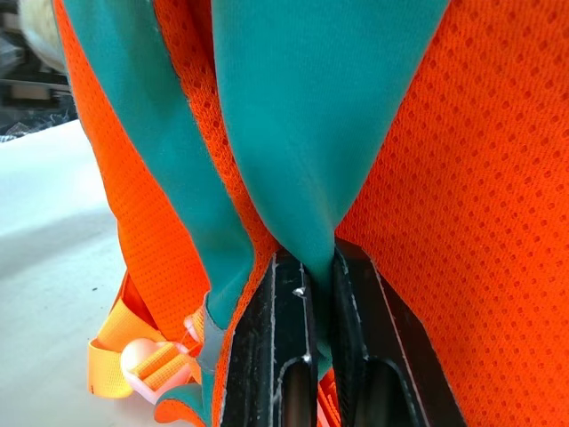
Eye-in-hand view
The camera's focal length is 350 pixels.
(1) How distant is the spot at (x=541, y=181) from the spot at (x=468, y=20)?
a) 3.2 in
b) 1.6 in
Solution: b) 1.6 in
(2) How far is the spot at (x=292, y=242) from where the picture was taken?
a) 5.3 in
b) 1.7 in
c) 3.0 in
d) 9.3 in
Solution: c) 3.0 in
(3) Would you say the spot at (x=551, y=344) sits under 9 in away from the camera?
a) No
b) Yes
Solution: b) Yes
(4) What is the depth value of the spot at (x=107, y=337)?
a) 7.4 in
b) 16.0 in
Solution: a) 7.4 in
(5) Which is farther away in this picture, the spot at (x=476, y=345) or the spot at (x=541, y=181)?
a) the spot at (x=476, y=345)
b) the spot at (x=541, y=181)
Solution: a) the spot at (x=476, y=345)
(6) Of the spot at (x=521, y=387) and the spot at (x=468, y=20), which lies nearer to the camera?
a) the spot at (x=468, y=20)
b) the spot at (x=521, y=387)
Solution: a) the spot at (x=468, y=20)
